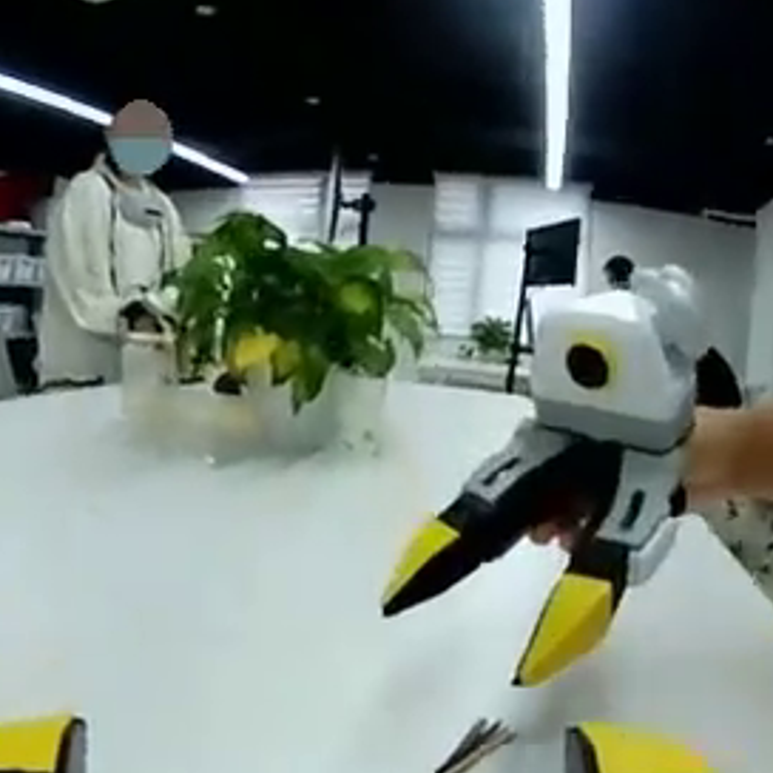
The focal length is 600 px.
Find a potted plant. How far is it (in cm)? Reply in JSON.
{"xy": [296, 325], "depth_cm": 72.1}
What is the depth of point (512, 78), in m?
3.298
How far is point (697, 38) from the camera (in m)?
2.190
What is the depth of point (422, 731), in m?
0.262
